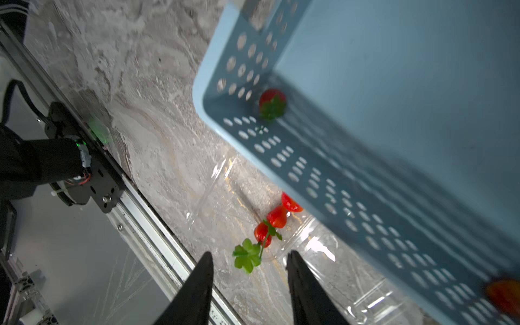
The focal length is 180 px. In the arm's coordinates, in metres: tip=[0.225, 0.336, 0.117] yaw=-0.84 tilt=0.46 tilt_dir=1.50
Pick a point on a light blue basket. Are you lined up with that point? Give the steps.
Light blue basket: at (390, 147)
Where the gripper would land: (285, 199)
Gap right in the image ≈ 0.089 m
Gap up in the image ≈ 0.053 m
Image right, in the arm's axes = (cos(yaw), sin(yaw)) = (cos(-0.84), sin(-0.84)) = (0.667, -0.745)
Image up, in the arm's axes = (-sin(yaw), cos(yaw)) = (0.745, 0.667)
Move = gap right × image right + gap up × image up = 0.089 × (0.667, -0.745) + 0.053 × (0.745, 0.667) = (0.099, -0.031) m
New position = tip + move = (0.225, 0.336) + (0.099, -0.031) = (0.324, 0.305) m
Distance to move = √(0.099² + (-0.031)²) = 0.104 m
Lined up (within 0.02 m)? 0.104 ≥ 0.02, so no
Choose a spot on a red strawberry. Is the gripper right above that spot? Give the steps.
Red strawberry: at (273, 102)
Where the gripper would land: (285, 199)
Gap right in the image ≈ -0.013 m
Gap up in the image ≈ 0.089 m
Image right, in the arm's axes = (cos(yaw), sin(yaw)) = (cos(-0.84), sin(-0.84)) = (0.667, -0.745)
Image up, in the arm's axes = (-sin(yaw), cos(yaw)) = (0.745, 0.667)
Move = gap right × image right + gap up × image up = -0.013 × (0.667, -0.745) + 0.089 × (0.745, 0.667) = (0.058, 0.069) m
New position = tip + move = (0.225, 0.336) + (0.058, 0.069) = (0.283, 0.405) m
Distance to move = √(0.058² + 0.069²) = 0.090 m
Lined up (within 0.02 m)? 0.090 ≥ 0.02, so no
